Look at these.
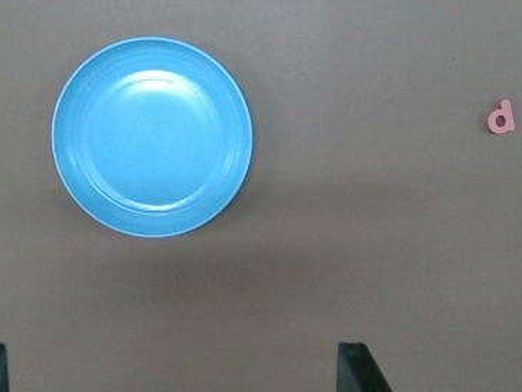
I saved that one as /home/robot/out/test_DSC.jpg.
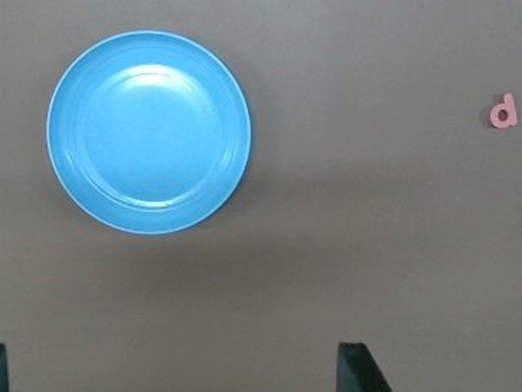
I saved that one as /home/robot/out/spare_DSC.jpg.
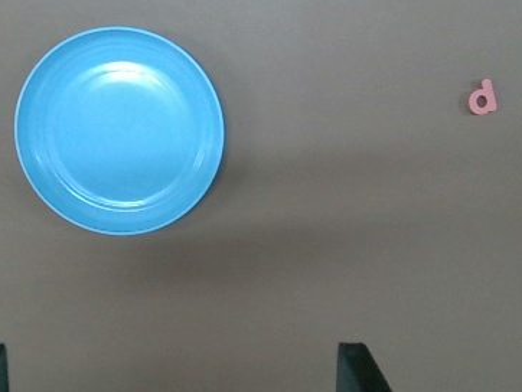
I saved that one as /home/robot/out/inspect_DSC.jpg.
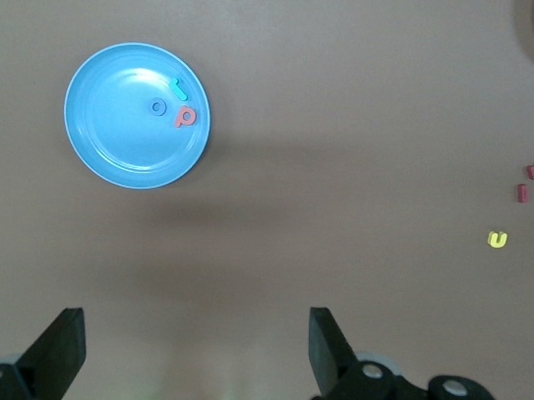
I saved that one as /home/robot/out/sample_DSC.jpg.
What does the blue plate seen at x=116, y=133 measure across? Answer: Close to 19.9 centimeters.
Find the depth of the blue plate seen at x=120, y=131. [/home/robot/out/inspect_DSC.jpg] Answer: Approximately 54.4 centimeters.
